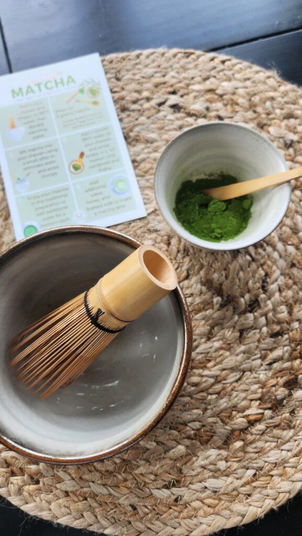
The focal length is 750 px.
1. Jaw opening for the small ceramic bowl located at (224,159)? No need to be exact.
9 cm.
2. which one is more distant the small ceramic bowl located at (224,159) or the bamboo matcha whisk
The small ceramic bowl.
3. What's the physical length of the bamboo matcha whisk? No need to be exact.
11 cm.
